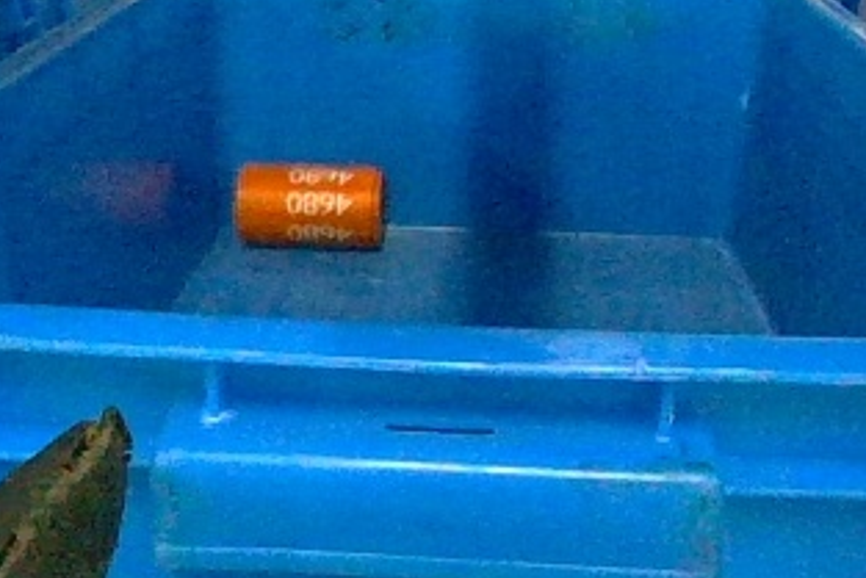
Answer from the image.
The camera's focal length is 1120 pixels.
I need the width of the orange cap. -> about 4.5cm
I'm curious how long the orange cap is. -> about 8.1cm
